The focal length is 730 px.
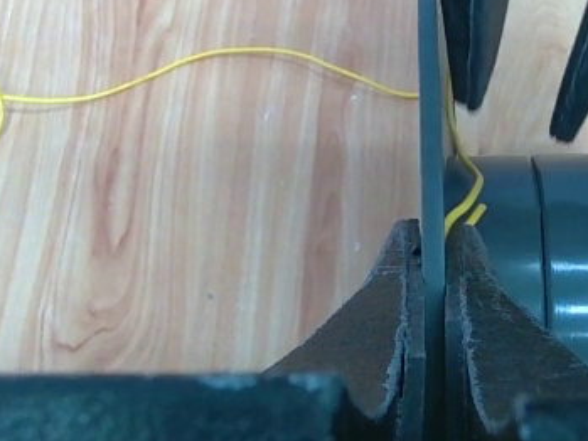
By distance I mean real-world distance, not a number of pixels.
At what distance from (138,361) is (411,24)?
0.190 metres

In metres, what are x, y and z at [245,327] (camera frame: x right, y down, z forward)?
(-0.018, 0.044, 0.319)

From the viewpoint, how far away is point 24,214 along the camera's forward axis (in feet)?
1.166

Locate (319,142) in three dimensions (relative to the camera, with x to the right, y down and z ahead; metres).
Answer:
(0.012, -0.035, 0.330)

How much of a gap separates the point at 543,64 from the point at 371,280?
9.41 inches

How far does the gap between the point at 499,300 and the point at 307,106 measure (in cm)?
24.5

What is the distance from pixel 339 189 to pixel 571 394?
10.06 inches

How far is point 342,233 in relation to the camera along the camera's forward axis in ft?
1.044

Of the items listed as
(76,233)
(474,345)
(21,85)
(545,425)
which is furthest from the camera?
(21,85)

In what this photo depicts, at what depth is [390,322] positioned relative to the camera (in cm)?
9.4

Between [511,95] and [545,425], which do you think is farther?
[511,95]

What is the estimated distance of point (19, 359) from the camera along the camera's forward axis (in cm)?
33.9

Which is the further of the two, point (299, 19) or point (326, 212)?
point (299, 19)

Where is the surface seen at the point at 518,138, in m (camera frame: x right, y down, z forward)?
(0.099, -0.036, 0.309)

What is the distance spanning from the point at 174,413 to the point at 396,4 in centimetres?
32.7

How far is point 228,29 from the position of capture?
0.355m

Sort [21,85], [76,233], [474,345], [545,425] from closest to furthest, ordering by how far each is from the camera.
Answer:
[545,425], [474,345], [76,233], [21,85]

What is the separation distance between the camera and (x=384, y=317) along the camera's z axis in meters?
0.096

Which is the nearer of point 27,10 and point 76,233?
point 76,233

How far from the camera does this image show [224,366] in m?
0.317

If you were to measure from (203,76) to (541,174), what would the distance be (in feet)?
0.695

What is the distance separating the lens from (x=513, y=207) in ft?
0.557

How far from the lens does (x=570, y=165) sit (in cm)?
17.6
